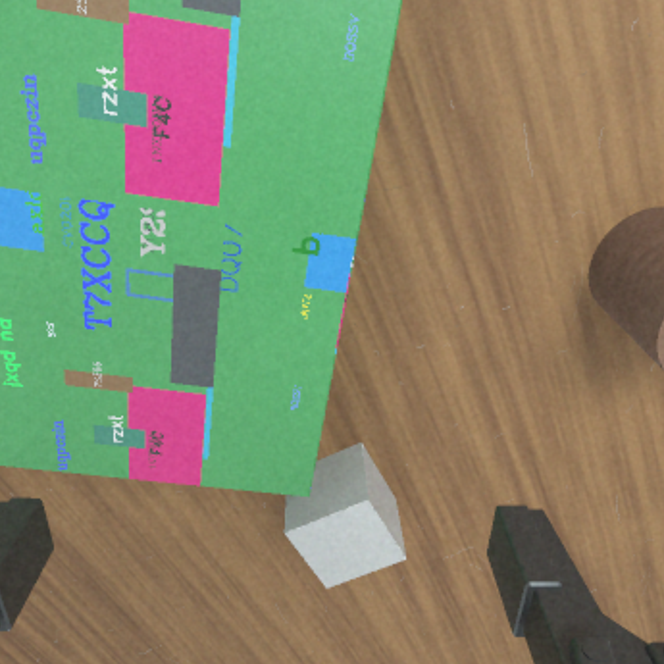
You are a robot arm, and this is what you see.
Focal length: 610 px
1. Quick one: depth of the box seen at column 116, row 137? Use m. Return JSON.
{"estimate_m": 0.210}
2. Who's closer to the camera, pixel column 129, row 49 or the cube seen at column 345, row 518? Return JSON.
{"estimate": "pixel column 129, row 49"}
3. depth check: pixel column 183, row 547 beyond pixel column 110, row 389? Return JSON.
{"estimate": true}
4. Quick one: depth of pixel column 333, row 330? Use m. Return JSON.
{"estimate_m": 0.246}
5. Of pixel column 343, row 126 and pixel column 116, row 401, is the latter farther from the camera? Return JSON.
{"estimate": true}
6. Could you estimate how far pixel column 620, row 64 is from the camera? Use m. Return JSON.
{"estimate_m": 0.254}
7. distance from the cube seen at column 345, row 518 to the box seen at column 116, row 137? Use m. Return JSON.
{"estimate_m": 0.196}
